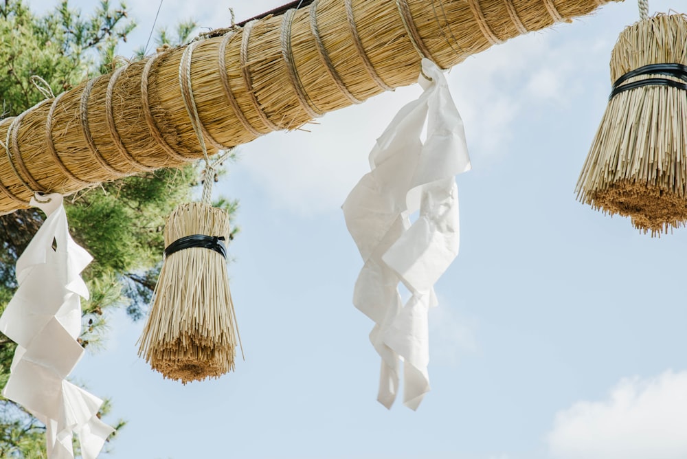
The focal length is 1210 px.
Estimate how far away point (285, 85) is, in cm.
209.7
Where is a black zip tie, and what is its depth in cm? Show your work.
Position in the image: (198, 243)
Edge pixels: (167, 246), (223, 243)
Apparent size = sqrt((223 - 167)^2 + (246 - 243)^2) = 56 px
True size: about 10.3 cm
Distance = focal length * true size / apparent size = 1210 * 10.3 / 56 = 222.6 cm
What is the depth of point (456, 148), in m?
1.89
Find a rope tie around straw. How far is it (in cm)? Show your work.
Position in the image: (250, 78)
Edge pixels: (243, 27), (268, 130)
Apparent size = sqrt((268 - 243)^2 + (130 - 27)^2) = 106 px
True size: about 18.8 cm
Distance = focal length * true size / apparent size = 1210 * 18.8 / 106 = 214.6 cm
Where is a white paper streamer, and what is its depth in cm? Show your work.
Position in the image: (405, 240)
Edge pixels: (389, 405), (427, 59)
Apparent size = sqrt((427 - 389)^2 + (405 - 59)^2) = 348 px
True size: about 54.0 cm
Distance = focal length * true size / apparent size = 1210 * 54.0 / 348 = 187.8 cm
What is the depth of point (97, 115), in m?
2.31
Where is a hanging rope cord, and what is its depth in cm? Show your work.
Position in the image: (198, 125)
Edge pixels: (184, 51), (210, 205)
Apparent size = sqrt((210 - 184)^2 + (205 - 51)^2) = 156 px
True size: about 28.5 cm
Distance = focal length * true size / apparent size = 1210 * 28.5 / 156 = 221.1 cm
